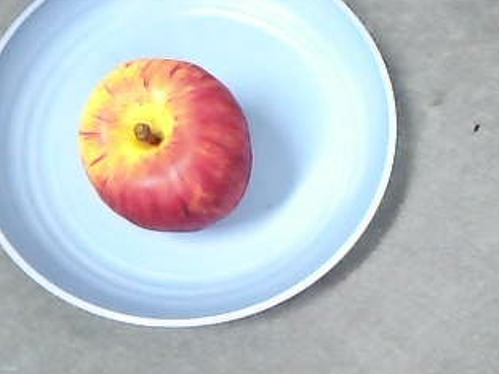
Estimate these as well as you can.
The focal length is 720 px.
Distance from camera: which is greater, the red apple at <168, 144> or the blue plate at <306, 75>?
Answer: It would be the blue plate.
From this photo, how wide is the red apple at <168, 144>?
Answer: Close to 6.9 cm.
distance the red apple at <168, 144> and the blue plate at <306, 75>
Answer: Looks like 11.5 cm.
